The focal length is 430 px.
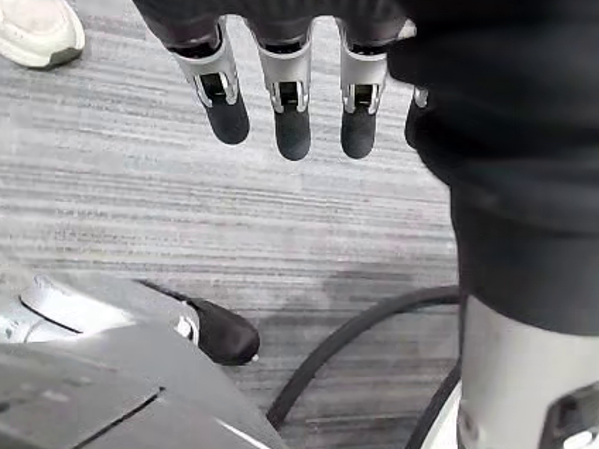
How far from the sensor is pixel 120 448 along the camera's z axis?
0.365 feet

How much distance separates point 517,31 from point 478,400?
0.060 m

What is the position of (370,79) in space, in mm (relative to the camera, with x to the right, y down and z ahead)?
(28, -56, 167)

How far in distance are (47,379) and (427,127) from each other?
131 mm

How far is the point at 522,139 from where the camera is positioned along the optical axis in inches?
1.90

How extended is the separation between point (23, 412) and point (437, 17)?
0.417 ft

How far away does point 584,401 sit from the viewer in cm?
6.2

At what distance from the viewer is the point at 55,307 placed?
1.058ft

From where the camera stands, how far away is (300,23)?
12.5cm

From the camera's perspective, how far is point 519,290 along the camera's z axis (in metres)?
0.057

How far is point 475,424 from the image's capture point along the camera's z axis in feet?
0.250

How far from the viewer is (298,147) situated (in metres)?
0.213

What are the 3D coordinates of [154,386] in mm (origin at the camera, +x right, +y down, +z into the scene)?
(-52, 59, 156)

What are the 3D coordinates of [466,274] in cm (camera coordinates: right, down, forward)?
(2.7, 0.8, 6.6)

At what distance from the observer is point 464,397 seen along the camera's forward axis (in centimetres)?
8.1

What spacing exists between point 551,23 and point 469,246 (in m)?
0.031

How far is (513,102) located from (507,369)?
41 mm
